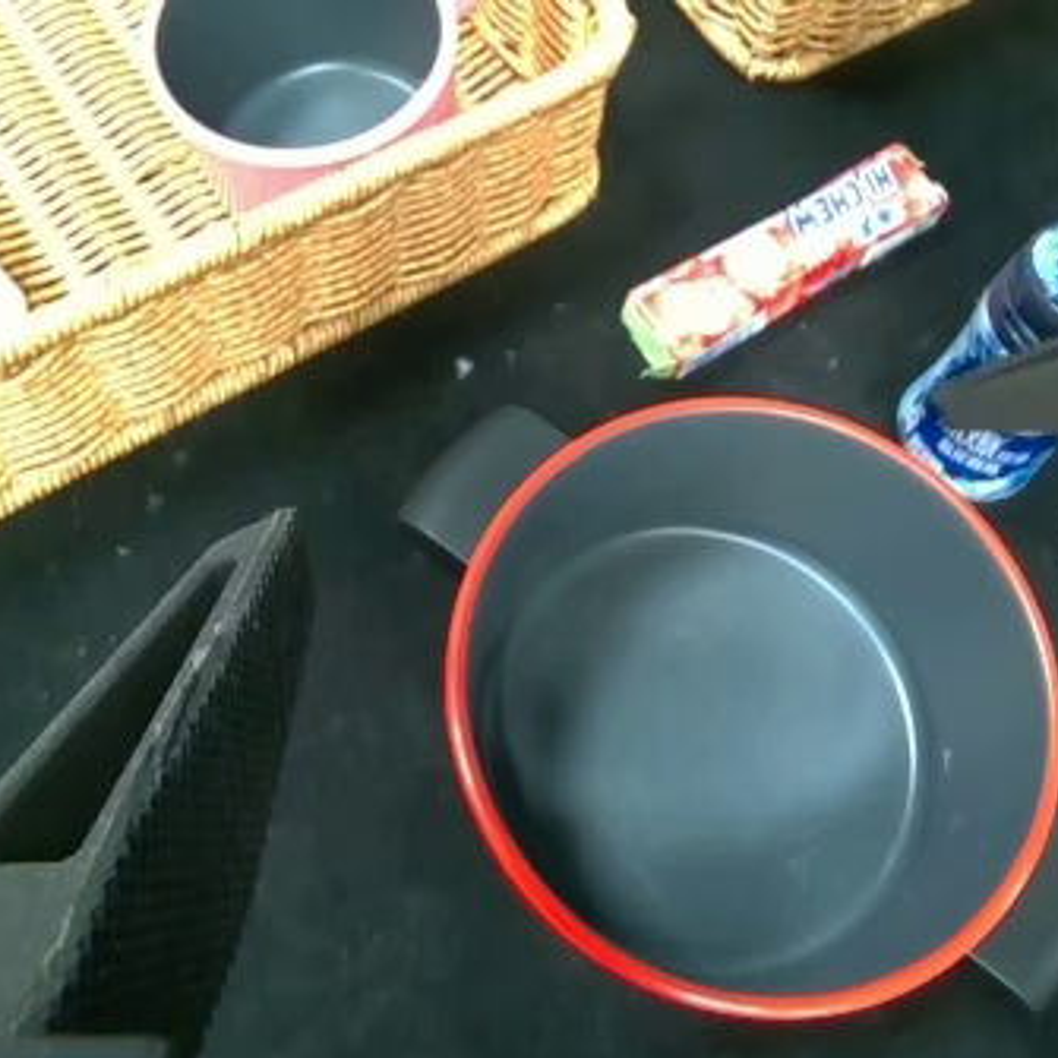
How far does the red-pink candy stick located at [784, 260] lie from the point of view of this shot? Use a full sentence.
Relative to the camera, the red-pink candy stick located at [784, 260] sits at a depth of 33.9 centimeters.

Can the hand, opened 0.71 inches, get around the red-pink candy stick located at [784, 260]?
no

